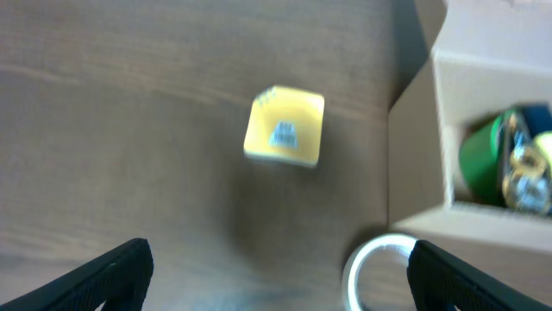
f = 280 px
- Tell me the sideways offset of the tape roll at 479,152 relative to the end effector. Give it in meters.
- 0.198m right.
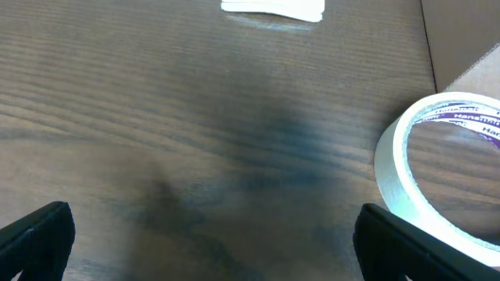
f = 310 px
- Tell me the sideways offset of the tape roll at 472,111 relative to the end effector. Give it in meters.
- 0.154m right.
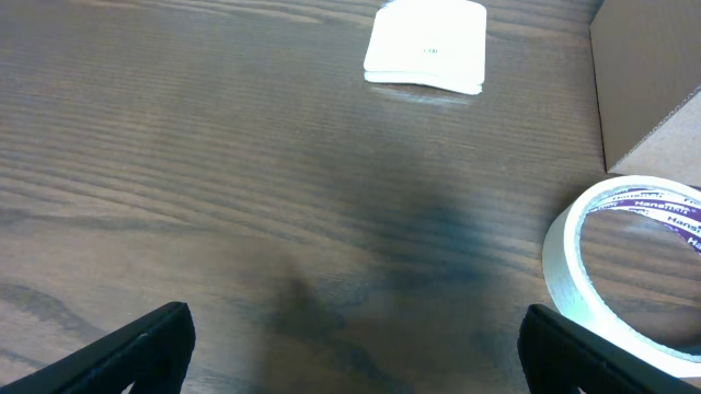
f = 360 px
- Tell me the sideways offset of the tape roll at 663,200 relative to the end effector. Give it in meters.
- 0.157m right.
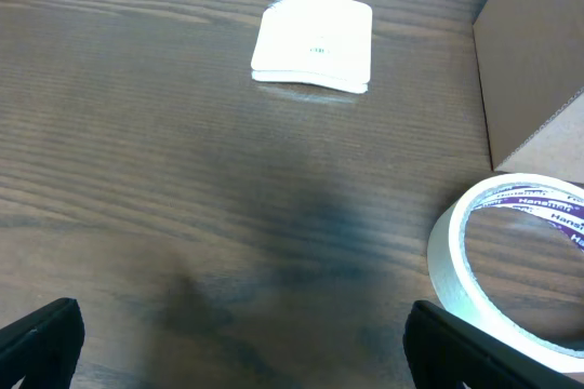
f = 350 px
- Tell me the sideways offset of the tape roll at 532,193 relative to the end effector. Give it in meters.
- 0.150m right.
